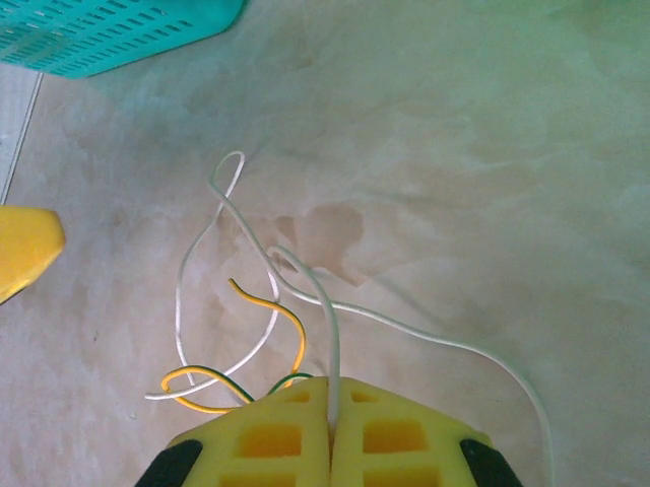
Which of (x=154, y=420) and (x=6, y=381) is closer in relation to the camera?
(x=154, y=420)

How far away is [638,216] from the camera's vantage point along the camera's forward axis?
9.1cm

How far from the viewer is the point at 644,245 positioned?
9.0 cm

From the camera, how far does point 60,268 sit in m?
0.264

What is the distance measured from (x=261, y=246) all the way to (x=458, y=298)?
81 millimetres

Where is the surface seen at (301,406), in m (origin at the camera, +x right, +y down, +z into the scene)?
(-0.005, 0.030, 0.075)

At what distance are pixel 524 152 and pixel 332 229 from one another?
64 mm

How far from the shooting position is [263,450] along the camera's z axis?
0.071 metres

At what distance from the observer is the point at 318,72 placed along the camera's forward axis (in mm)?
160

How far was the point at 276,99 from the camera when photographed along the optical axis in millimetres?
171

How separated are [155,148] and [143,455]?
156 mm

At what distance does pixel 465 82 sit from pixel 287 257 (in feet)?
0.270

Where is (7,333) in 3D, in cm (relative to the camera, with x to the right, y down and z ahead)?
(-23.7, 6.4, 29.5)

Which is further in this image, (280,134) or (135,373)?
(135,373)

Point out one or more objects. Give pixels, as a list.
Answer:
- white cable (330, 325)
- yellow-green cable (302, 335)

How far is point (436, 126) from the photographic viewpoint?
12.5cm

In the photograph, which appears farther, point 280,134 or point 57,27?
point 57,27

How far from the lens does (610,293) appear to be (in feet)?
0.300
